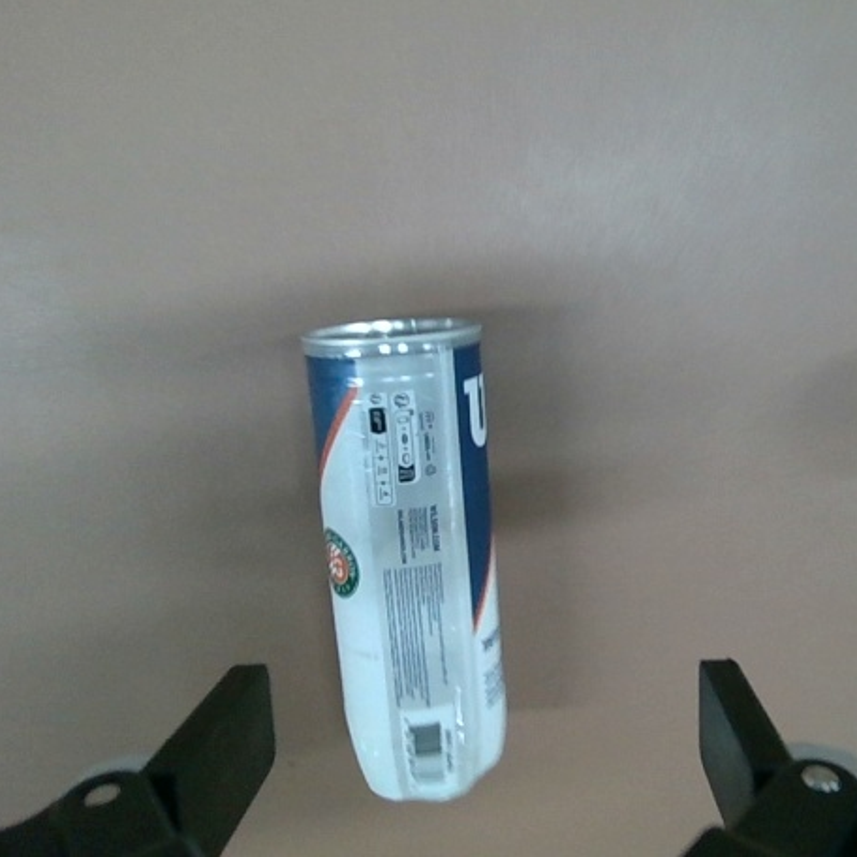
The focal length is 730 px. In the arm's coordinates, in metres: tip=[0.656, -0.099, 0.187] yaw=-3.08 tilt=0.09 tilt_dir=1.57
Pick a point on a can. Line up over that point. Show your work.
Can: at (393, 382)
Where the gripper would land: (510, 449)
Offset right in the image: about -0.041 m
Offset up in the image: about 0.046 m
Image right, in the arm's axes = (cos(yaw), sin(yaw)) = (cos(-3.08), sin(-3.08)) = (-0.998, -0.062)
Image up, in the arm's axes = (-sin(yaw), cos(yaw)) = (0.062, -0.998)
Move = offset right * image right + offset up * image up = -0.041 * (-0.998, -0.062) + 0.046 * (0.062, -0.998) = (0.044, -0.043) m
Target = tip + move = (0.656, -0.099) + (0.044, -0.043) = (0.700, -0.142) m
Length of the move = sqrt(0.044^2 + (-0.043)^2) = 0.062 m
Lined up before the move (within 0.02 m)? 0.062 >= 0.02, so no
